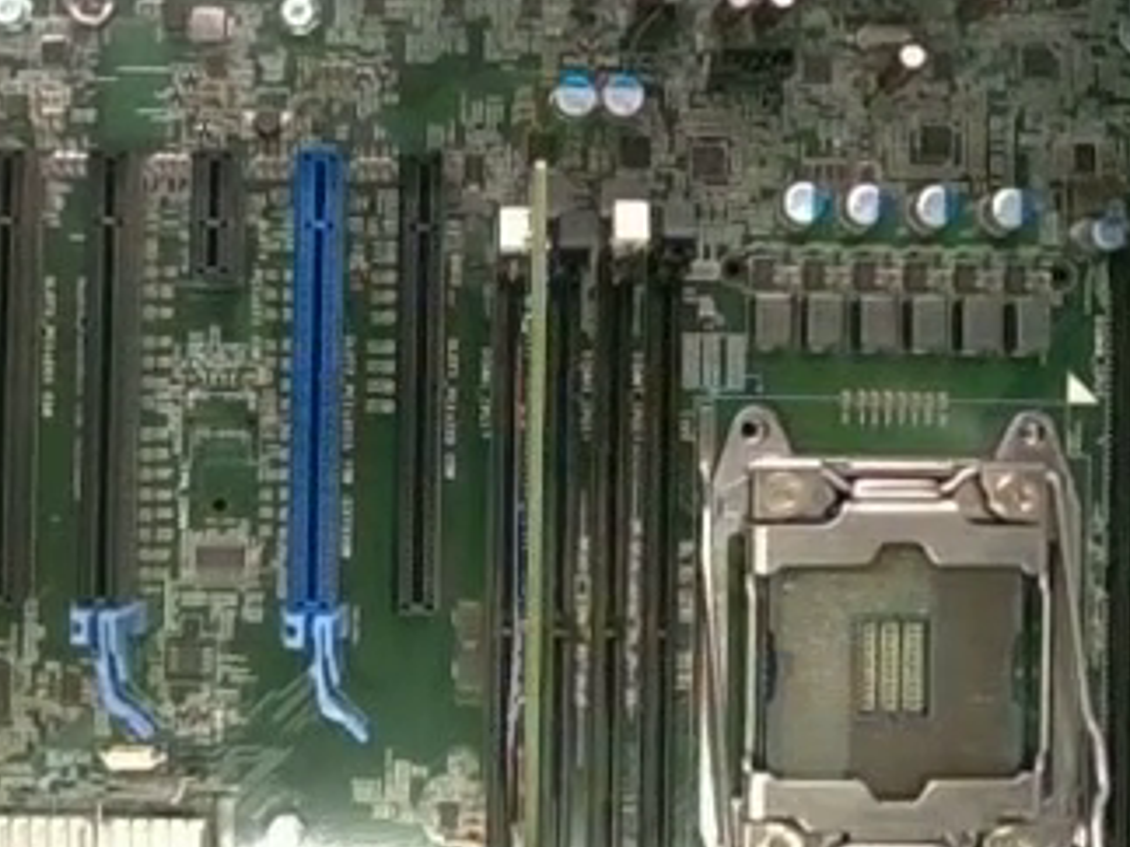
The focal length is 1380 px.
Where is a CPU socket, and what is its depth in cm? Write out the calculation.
Location: (893, 694)
Edge pixels: (701, 665), (1086, 665)
Size in pixels = 1086 - 701 = 385 px
Real size ≈ 7.7 cm
Depth = focal length * real size / size in pixels = 1380 * 7.7 / 385 = 27.6 cm
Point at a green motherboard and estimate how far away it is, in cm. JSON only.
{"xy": [613, 267], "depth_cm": 27.0}
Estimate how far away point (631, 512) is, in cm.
27.6
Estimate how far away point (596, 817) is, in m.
0.274
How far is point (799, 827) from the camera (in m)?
0.272
